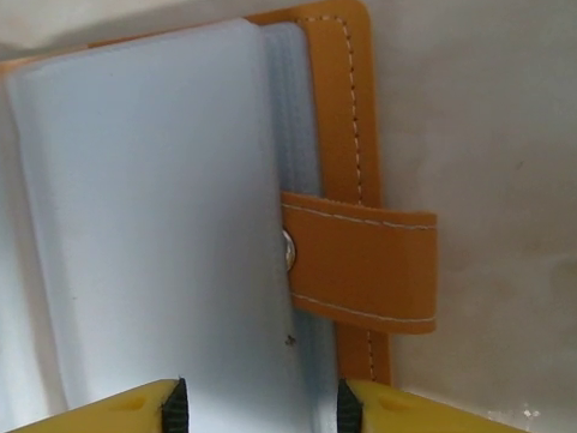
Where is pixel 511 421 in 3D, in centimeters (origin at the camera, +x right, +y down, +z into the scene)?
(4.6, 4.3, 9.9)

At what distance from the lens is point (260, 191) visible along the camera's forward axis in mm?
89

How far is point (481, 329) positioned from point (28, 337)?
104 mm

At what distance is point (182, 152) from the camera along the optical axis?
0.090 m

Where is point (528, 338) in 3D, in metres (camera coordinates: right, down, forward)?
(0.048, 0.024, 0.096)

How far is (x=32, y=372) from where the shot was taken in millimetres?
114

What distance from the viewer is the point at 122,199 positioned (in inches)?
3.79

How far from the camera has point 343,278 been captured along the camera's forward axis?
3.44 inches

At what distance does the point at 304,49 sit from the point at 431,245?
0.140 ft

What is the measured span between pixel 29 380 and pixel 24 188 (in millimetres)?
50

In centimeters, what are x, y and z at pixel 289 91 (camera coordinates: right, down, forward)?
(0.0, -2.3, 8.9)

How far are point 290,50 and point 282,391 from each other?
0.068 m

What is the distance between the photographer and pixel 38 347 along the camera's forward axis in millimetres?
112

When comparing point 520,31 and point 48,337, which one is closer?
point 520,31

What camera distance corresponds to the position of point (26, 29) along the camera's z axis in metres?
0.108

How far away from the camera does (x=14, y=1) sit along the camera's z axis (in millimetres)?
108

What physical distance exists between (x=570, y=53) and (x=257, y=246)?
0.215ft

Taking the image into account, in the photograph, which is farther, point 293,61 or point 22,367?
point 22,367

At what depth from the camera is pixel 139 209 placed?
0.315 feet

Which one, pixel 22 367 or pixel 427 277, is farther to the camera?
pixel 22 367

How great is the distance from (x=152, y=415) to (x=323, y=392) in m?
0.041
